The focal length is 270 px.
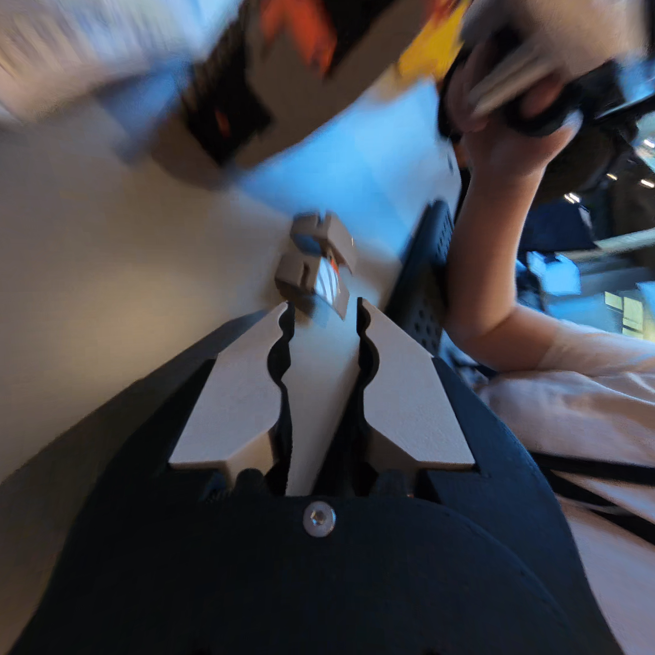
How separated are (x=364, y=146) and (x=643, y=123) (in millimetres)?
6435

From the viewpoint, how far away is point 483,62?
164mm

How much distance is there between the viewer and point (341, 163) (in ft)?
0.82

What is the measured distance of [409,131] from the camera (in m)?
0.41

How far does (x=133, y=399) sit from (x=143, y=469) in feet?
0.19

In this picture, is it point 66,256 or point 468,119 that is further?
point 468,119

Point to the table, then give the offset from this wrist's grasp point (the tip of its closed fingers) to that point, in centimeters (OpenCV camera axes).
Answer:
(106, 255), offset (-8.6, -1.4, -4.6)

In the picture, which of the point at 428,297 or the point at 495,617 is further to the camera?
the point at 428,297

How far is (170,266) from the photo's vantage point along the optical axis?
0.409 feet

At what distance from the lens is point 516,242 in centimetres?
28.5

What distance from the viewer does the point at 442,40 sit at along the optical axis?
0.36 m

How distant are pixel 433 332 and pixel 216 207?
24.9cm

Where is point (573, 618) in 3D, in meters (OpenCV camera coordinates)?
(0.038, 0.045, 0.042)

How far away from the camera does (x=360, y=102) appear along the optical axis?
0.30 metres

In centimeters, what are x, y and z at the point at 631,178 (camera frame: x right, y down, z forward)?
(552.3, -270.1, 499.6)

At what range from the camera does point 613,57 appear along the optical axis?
115 millimetres

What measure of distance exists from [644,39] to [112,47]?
24.7 centimetres

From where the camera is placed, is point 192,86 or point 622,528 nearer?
point 192,86
